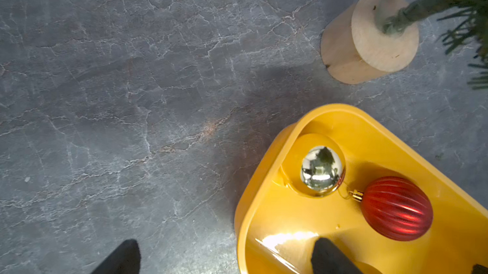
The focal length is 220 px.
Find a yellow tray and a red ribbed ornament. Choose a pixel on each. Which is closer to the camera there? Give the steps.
Yellow tray: pixel (282, 219), depth ≈ 23.0 cm
Red ribbed ornament: pixel (396, 206), depth ≈ 19.4 cm
Comparison: 19.4 < 23.0
Closer to the camera: red ribbed ornament
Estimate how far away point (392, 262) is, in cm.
24.5
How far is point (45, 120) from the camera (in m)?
0.203
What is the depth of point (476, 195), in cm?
28.2
